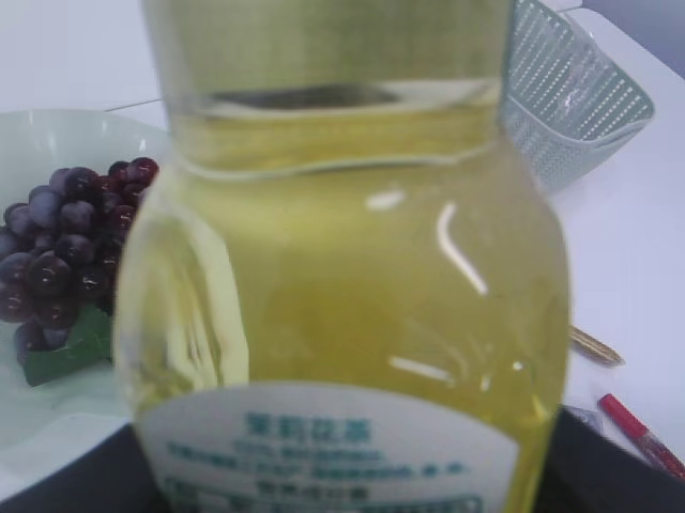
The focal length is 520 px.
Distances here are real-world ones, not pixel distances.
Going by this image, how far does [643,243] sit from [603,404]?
7.38 inches

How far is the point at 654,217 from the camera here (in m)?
0.514

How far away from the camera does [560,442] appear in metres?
0.077

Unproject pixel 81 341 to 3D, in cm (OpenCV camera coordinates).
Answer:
(-13.2, 5.2, 26.8)

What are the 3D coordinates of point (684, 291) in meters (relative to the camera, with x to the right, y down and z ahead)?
(0.300, 0.046, 0.466)

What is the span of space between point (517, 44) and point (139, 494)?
569 millimetres

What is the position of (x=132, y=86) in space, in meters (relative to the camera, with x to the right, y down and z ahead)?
(-0.177, -0.129, 0.447)

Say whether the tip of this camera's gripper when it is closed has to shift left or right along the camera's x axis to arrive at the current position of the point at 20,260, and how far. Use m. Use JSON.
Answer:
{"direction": "left", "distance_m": 0.160}

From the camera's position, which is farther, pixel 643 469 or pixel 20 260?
pixel 20 260

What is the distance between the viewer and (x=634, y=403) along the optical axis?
0.387 metres

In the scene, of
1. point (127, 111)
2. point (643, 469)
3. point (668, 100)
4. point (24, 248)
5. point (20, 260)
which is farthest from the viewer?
point (668, 100)

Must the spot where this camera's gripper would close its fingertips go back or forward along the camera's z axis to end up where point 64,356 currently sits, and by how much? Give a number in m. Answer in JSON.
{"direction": "forward", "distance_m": 0.149}

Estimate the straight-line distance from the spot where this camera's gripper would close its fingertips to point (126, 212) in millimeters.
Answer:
206

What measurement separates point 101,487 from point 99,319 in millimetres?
225

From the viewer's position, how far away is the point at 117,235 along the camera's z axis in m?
0.282

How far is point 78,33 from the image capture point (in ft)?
1.524

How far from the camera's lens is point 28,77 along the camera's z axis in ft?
1.389

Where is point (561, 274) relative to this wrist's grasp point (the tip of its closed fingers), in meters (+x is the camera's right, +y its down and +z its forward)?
(0.177, -0.003, 0.313)

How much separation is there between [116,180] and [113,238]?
0.147 feet

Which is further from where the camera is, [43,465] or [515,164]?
[515,164]

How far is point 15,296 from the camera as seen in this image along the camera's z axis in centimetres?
25.2

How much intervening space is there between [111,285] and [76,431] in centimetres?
8.8

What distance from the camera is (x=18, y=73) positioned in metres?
0.423

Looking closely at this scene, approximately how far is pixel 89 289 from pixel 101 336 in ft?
0.085

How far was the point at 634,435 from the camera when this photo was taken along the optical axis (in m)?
0.362

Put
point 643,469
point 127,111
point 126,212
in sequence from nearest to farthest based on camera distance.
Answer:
1. point 643,469
2. point 126,212
3. point 127,111

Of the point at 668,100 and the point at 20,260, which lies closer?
the point at 20,260
